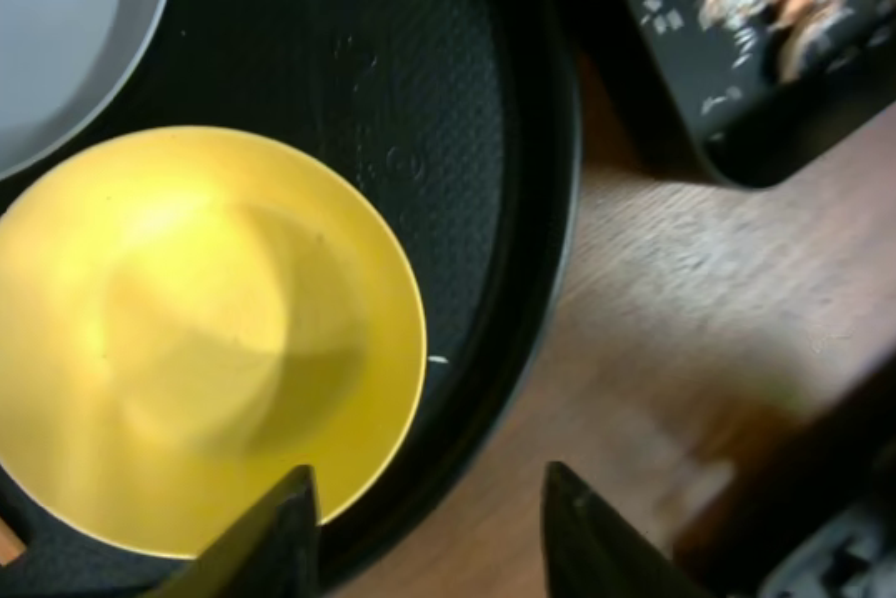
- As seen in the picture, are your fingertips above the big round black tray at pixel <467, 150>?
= no
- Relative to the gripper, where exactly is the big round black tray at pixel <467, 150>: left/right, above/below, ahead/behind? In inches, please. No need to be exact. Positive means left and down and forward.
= [-1, -1, 5]
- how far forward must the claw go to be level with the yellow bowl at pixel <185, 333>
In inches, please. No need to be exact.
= 4
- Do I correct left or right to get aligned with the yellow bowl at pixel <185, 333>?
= left
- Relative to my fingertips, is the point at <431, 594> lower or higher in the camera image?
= lower
